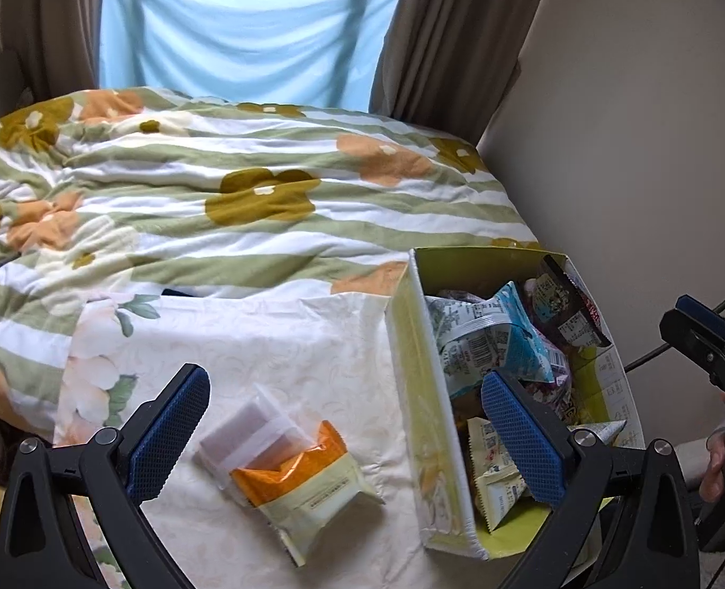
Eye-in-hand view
Operator: Depth of the yellow-green cardboard box at (427,418) from the viewer (mm)? No need to be exact.
Robot: The yellow-green cardboard box at (427,418) appears at a camera distance of 278 mm.
Operator: Camera distance of the pale floral cloth at (294,333) (mm)? No need to be exact.
Robot: Measured from the camera, the pale floral cloth at (294,333) is 388 mm away.
Operator: Need the farther of the point at (450,328) and the green-striped flowered quilt at (221,200) from the camera.
Robot: Measured from the camera, the farther of the point at (450,328) and the green-striped flowered quilt at (221,200) is the green-striped flowered quilt at (221,200).
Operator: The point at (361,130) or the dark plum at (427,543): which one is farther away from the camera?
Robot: I can't find the dark plum in this picture.
